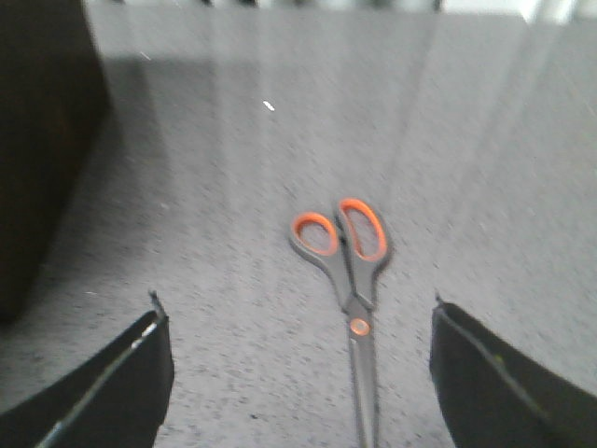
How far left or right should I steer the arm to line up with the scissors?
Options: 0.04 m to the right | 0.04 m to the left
0.04 m to the right

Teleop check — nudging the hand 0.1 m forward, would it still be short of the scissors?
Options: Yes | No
Yes

